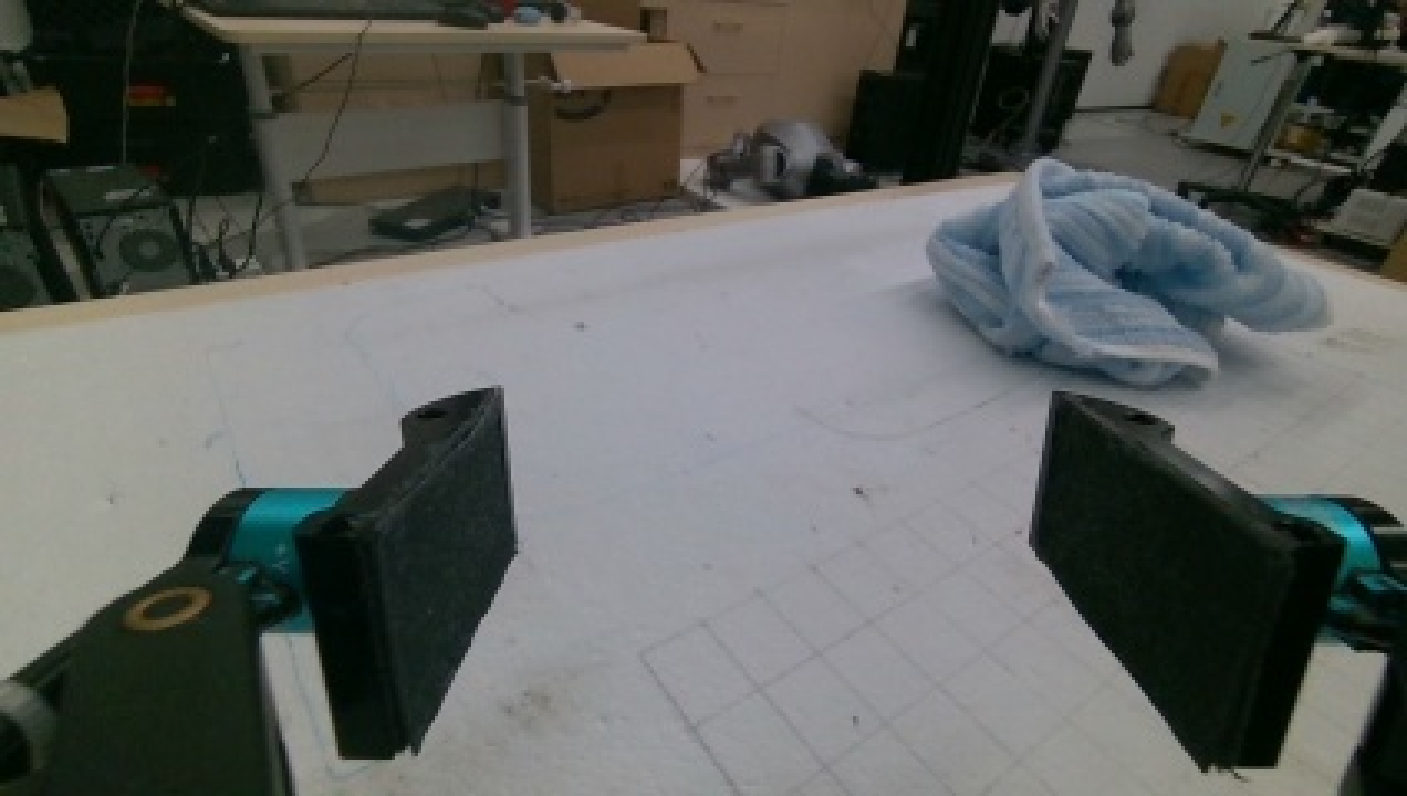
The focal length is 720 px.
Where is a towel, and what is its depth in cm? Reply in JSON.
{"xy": [1096, 273], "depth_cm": 33.8}
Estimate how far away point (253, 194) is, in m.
2.206
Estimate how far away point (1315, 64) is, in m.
3.193
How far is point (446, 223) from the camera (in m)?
2.155
